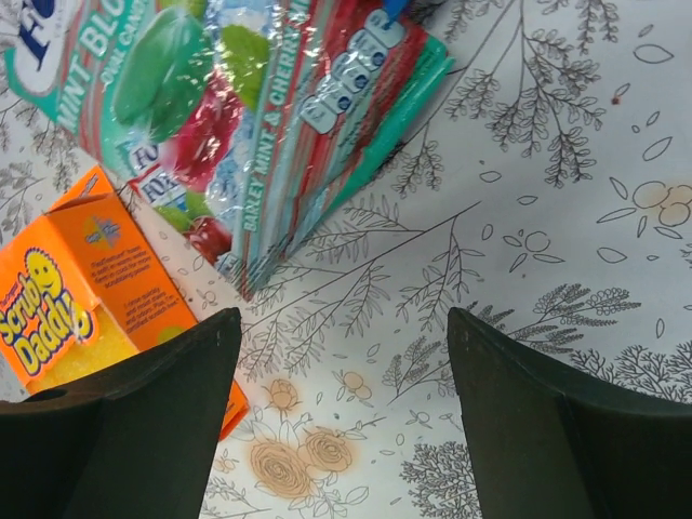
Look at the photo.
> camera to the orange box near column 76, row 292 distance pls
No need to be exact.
approx. 193 mm
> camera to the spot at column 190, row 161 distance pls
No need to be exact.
approx. 158 mm
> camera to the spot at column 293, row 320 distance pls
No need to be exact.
approx. 206 mm
